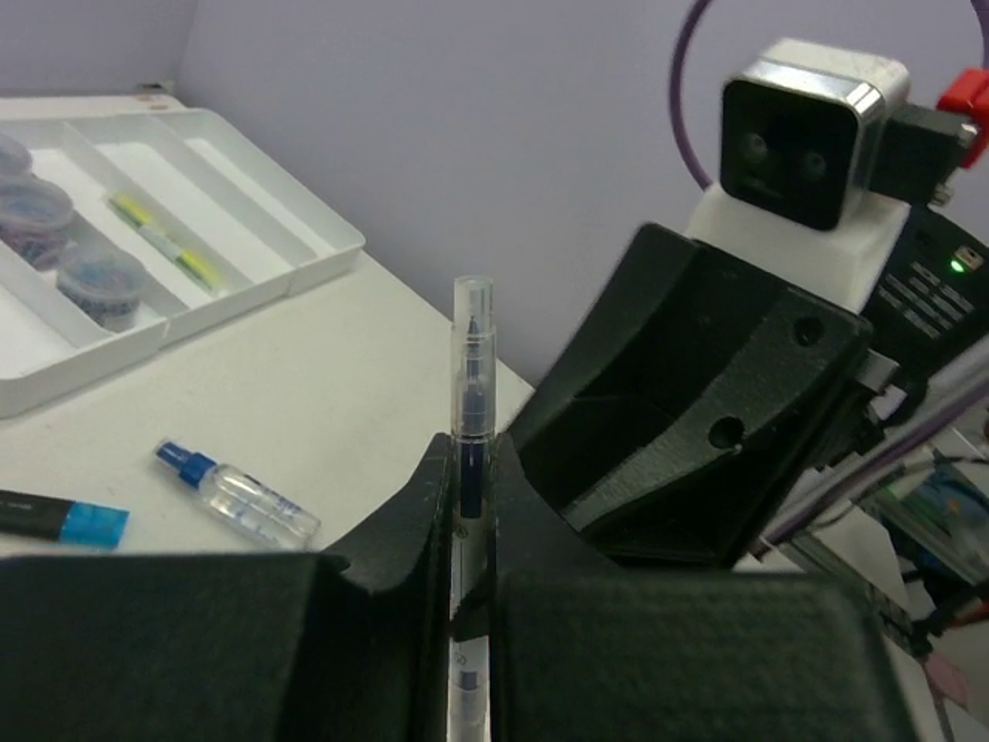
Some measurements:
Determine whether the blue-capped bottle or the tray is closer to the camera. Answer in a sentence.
The blue-capped bottle sits closer.
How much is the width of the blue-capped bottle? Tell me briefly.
1.3 inches, roughly.
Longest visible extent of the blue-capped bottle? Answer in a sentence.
It's 5.0 inches long.
